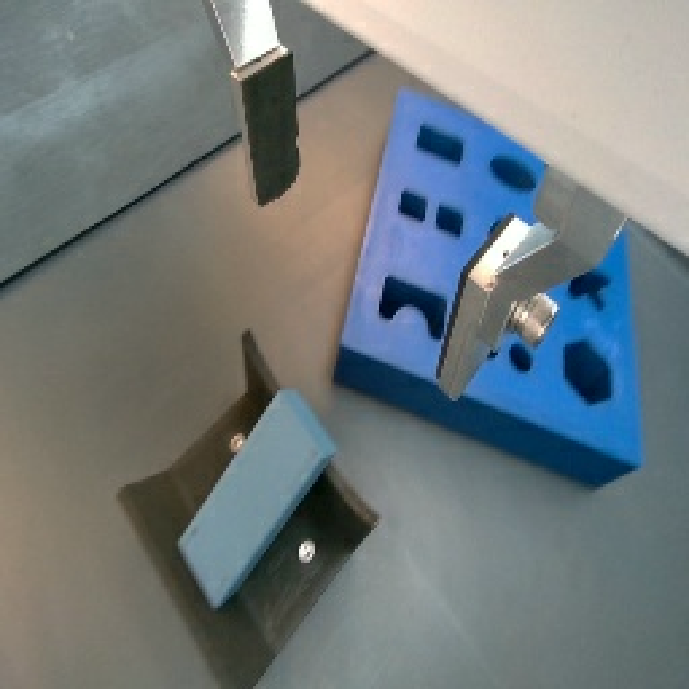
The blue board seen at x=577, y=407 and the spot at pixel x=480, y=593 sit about 5.0 inches from each other.
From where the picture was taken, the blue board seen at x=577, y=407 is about 12.3 inches away.
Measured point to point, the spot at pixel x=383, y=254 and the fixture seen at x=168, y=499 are 8.2 inches apart.
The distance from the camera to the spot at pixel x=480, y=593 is 12.0 inches.
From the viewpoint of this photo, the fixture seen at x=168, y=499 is 11.1 inches away.
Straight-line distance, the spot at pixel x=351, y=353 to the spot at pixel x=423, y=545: 4.7 inches.
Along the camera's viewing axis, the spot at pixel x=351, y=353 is 12.2 inches out.
